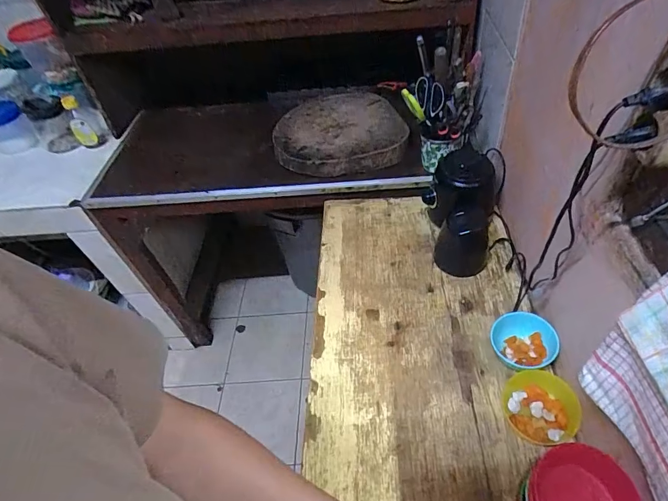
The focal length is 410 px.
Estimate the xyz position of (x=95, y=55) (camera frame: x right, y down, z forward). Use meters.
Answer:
(-0.693, -0.572, 1.260)

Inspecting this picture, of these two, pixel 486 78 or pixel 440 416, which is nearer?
pixel 440 416

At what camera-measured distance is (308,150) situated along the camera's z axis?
3.690ft

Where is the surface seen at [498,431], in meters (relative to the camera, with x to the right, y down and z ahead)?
(0.273, 0.299, 0.647)

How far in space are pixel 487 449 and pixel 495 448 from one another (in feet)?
0.04

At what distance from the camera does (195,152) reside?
152.6 centimetres

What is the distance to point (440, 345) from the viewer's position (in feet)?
2.53

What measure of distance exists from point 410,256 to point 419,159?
0.977ft

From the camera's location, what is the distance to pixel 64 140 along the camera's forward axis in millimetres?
1396

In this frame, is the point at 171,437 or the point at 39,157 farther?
the point at 39,157

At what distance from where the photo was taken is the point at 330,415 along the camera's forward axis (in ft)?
2.33

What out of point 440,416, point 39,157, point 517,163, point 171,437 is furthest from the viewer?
point 39,157

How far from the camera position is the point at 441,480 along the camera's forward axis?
0.62 meters

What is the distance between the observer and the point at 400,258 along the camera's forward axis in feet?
3.04

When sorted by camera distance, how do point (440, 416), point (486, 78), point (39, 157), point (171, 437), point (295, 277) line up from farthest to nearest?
point (295, 277) → point (39, 157) → point (486, 78) → point (440, 416) → point (171, 437)

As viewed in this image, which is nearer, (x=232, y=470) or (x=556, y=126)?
(x=232, y=470)

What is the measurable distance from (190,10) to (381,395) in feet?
3.87

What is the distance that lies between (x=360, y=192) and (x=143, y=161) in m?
0.93

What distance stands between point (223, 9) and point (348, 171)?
0.58 m

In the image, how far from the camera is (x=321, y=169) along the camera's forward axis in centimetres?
110.6

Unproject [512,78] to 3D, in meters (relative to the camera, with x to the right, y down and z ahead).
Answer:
(0.385, -0.371, 0.839)

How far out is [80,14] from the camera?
126.0 cm

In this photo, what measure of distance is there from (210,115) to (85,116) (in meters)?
0.37
